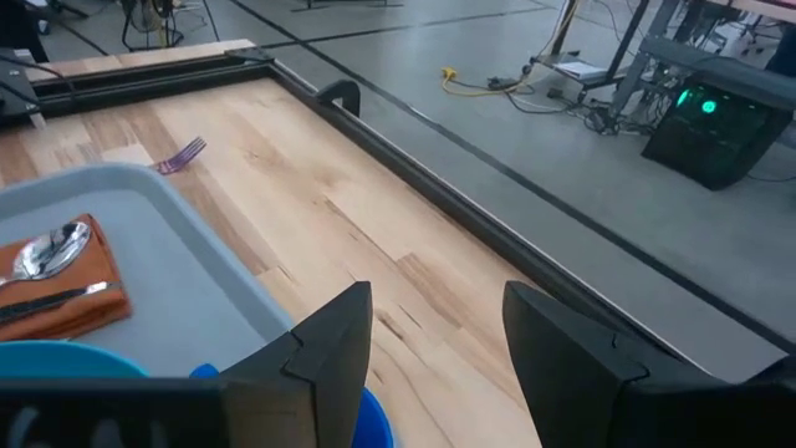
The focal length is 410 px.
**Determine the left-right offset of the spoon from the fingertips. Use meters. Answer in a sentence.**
That's 0.296 meters left.

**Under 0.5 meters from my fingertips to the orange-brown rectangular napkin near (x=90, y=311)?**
yes

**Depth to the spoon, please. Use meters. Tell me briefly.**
Approximately 0.325 meters.

